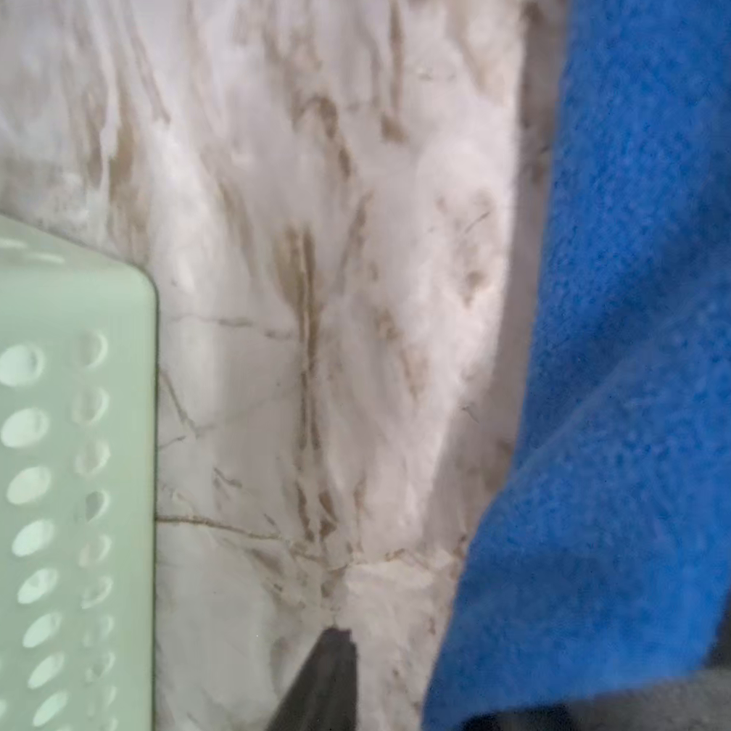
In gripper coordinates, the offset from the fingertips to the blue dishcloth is 4.1 cm right, 9.9 cm up and 2.0 cm forward.
